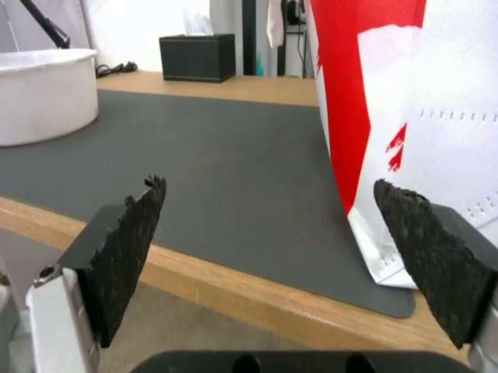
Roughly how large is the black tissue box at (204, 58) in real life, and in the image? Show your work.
Actual span ≈ 22.8 cm
Opposite edges: (161, 58), (234, 58)
Span in the image = 234 - 161 = 73 px
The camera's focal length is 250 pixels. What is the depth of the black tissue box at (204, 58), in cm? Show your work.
Distance = focal length * actual span / span in the image = 250 * 22.8 / 73 = 78.1 cm
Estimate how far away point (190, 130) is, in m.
0.452
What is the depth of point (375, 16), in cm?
15.5
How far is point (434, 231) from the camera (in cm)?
8.7
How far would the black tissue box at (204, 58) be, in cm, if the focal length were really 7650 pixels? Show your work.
Distance = focal length * actual span / span in the image = 7650 * 22.8 / 73 = 2389.3 cm
